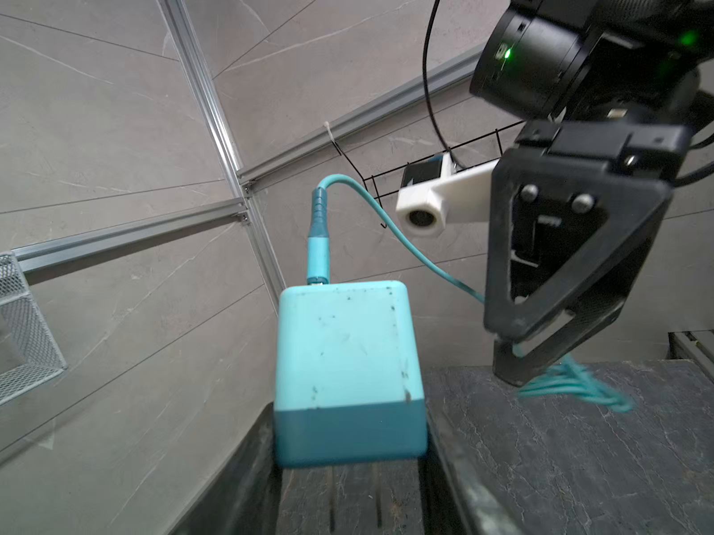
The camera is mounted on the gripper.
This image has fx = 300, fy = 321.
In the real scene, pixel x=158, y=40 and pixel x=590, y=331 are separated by 0.832 m, point to point.
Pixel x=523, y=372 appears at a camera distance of 0.163 m.
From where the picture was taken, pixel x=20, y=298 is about 0.297 m away.
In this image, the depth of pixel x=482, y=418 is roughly 0.457 m.
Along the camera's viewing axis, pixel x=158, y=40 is 0.593 m out.
